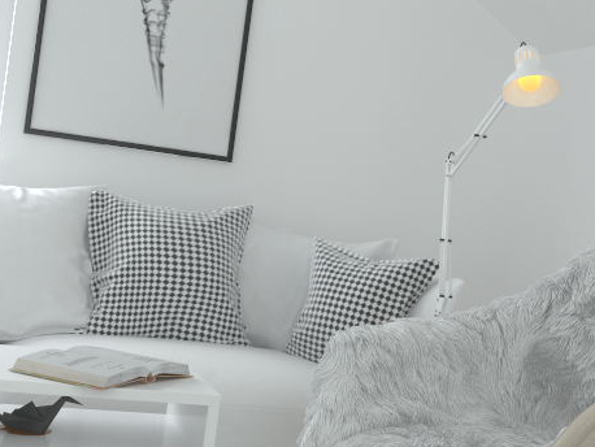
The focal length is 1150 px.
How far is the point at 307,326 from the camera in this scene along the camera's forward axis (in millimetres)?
3525

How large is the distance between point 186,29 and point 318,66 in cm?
50

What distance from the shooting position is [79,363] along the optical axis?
240cm

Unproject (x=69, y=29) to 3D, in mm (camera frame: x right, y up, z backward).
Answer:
(-774, 663, -4009)

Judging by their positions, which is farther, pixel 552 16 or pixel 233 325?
pixel 552 16

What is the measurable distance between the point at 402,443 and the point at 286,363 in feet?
3.64

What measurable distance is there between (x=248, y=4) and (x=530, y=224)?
1337 millimetres

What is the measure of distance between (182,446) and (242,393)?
2.18 feet

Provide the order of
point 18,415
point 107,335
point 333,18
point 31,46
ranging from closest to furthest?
point 18,415 → point 107,335 → point 31,46 → point 333,18

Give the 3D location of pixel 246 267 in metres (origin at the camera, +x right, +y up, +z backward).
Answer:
(-0.16, -0.14, -3.75)

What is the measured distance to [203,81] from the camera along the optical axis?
4.14 metres

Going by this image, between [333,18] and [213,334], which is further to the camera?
[333,18]

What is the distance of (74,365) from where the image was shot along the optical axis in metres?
2.38

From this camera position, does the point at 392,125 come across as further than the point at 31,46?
Yes

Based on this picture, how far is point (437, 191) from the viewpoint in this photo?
4.41 meters

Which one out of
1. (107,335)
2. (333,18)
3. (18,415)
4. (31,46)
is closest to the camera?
(18,415)

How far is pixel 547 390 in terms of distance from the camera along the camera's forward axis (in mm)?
2653

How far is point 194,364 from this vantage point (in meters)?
3.22

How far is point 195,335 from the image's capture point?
140 inches

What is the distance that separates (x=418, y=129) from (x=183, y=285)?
4.22ft

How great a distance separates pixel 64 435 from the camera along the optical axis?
2.48 meters

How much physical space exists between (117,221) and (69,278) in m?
0.26

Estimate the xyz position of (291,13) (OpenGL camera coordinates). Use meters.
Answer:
(-0.02, 0.77, -4.22)
